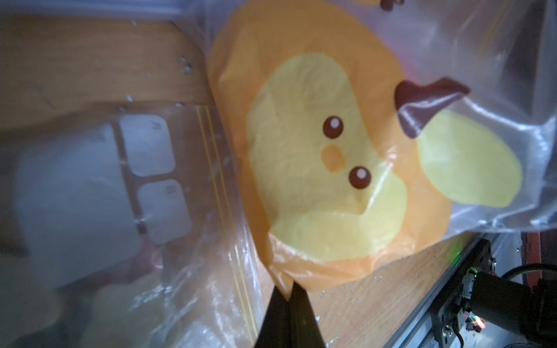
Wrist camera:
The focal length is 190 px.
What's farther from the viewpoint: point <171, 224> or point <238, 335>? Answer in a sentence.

I think point <238, 335>.

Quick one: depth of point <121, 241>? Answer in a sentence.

Point <121, 241> sits about 0.081 metres away.

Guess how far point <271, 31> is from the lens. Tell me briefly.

Approximately 0.071 metres.

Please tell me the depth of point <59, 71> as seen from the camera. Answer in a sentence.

That's 0.088 metres.

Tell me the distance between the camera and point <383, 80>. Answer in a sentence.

It's 0.069 metres away.

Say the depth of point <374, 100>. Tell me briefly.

0.068 metres or so.

